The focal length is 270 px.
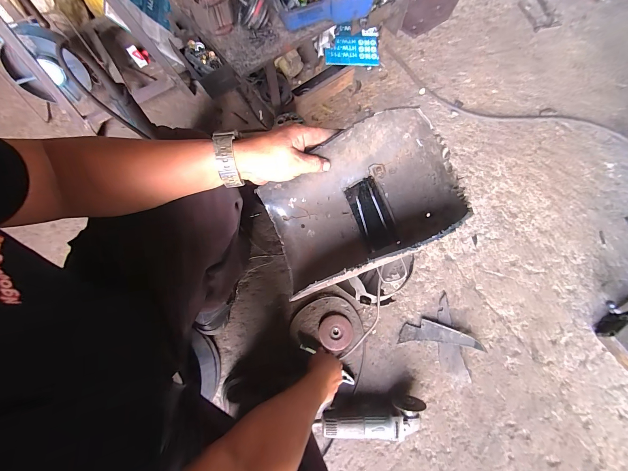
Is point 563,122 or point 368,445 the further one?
point 563,122

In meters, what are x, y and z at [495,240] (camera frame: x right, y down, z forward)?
(0.574, 0.016, 0.842)

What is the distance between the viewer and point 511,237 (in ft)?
2.776

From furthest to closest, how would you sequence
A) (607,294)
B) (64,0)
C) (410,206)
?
(64,0), (607,294), (410,206)

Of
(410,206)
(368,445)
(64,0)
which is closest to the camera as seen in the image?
(410,206)

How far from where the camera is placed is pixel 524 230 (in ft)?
2.799

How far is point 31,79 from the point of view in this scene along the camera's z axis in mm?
805

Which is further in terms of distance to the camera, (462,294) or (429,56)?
(429,56)

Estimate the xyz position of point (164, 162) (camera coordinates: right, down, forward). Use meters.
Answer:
(-0.183, -0.089, 0.326)

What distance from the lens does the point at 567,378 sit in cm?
73.4

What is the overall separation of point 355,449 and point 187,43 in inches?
44.59

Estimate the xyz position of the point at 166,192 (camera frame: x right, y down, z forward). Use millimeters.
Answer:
(-193, -56, 349)

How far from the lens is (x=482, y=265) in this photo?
2.689 feet

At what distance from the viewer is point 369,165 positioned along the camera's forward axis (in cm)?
40.2

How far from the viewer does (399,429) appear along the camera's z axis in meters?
0.643

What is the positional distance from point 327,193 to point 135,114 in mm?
512

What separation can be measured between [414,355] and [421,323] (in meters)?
0.089

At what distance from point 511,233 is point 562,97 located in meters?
0.621

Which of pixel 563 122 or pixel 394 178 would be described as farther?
pixel 563 122

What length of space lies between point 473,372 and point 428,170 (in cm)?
65.9

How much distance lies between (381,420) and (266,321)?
38.1 centimetres

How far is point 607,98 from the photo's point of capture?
1011mm

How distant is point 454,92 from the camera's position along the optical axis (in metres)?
1.003
